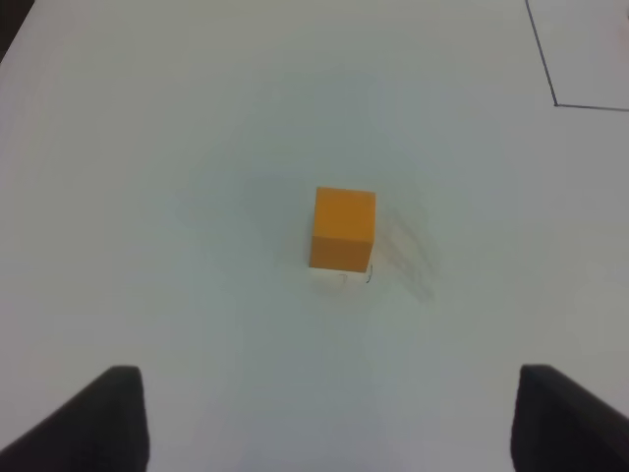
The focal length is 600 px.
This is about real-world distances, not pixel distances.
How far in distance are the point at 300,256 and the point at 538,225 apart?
0.17 meters

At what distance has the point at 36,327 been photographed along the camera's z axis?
1.161ft

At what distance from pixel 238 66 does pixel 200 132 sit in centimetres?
7.8

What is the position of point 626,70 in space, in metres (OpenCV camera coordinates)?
(0.261, -0.135, 0.503)

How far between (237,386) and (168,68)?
0.899 feet

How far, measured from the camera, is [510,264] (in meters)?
0.39

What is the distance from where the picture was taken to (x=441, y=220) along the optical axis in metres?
0.41

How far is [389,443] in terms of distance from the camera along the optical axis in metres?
0.32

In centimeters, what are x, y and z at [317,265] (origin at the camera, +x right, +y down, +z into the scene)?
(0.3, 2.1, 38.0)

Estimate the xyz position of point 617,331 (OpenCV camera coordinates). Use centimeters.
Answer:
(18.5, 6.0, 36.8)

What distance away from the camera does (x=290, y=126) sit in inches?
17.89

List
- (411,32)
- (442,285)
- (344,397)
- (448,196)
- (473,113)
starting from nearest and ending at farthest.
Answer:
(344,397)
(442,285)
(448,196)
(473,113)
(411,32)

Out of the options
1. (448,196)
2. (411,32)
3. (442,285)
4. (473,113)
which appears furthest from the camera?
(411,32)

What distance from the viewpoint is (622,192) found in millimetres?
430

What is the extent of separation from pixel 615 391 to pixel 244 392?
0.21 m

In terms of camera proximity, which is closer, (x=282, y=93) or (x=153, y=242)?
(x=153, y=242)

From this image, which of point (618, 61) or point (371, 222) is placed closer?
point (371, 222)

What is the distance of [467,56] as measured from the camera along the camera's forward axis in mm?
508

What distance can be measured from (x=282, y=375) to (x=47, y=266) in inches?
6.45

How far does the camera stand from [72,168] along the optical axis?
1.387 feet

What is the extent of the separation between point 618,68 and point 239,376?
40.3 centimetres

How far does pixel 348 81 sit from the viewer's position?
485 mm

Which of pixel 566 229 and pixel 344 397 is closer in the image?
pixel 344 397
